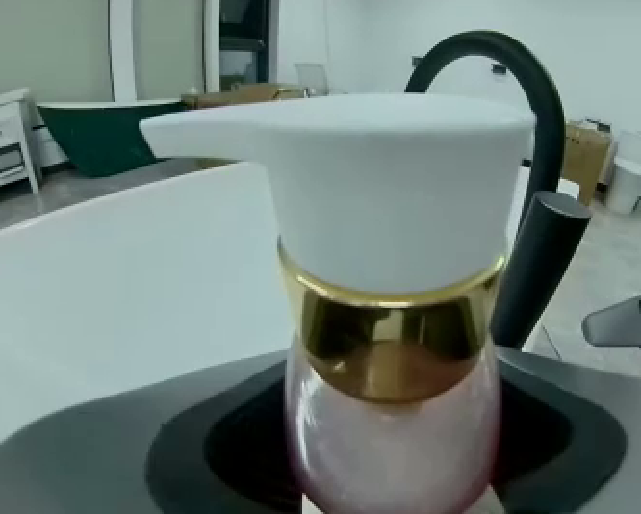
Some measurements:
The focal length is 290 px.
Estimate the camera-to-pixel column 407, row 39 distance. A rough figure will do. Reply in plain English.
10 ft.
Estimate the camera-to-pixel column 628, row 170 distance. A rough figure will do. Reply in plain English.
5 ft.
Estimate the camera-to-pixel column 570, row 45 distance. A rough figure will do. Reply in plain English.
6 ft.
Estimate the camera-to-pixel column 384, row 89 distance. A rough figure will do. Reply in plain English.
12 ft.
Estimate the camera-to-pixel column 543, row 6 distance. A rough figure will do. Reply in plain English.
6 ft.
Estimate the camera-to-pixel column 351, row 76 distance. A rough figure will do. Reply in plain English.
13 ft.
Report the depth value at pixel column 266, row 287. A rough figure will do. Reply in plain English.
Approximately 3 ft.
